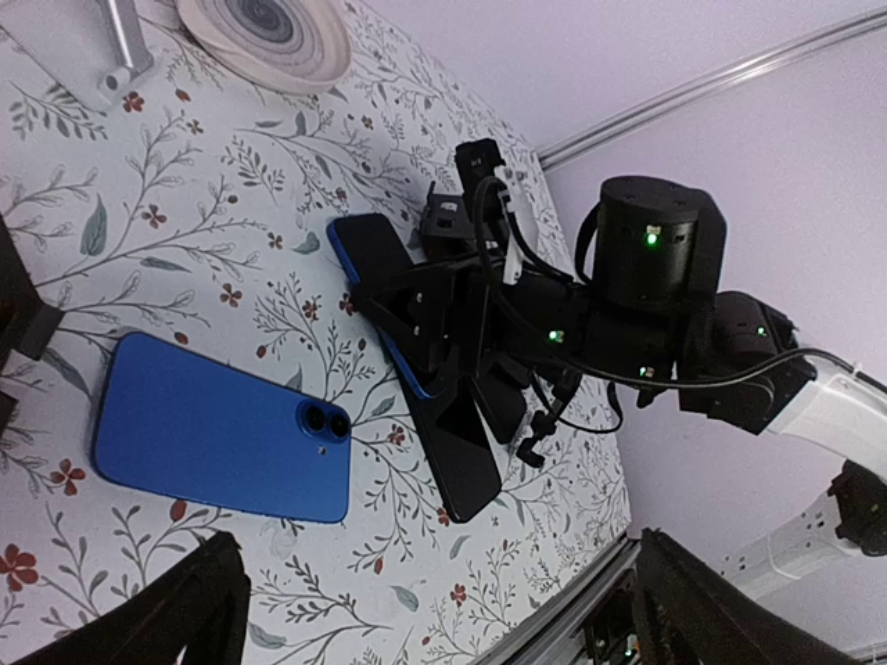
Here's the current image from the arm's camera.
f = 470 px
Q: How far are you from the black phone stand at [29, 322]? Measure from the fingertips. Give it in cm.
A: 18.2 cm
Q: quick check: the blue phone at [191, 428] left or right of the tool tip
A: left
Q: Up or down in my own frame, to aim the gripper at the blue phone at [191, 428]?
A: down
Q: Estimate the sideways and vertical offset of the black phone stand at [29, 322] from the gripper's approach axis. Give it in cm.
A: left by 16.7 cm / up by 2.7 cm
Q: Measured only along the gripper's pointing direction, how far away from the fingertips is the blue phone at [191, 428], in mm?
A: 95 mm
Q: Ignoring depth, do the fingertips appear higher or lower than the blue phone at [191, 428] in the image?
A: lower
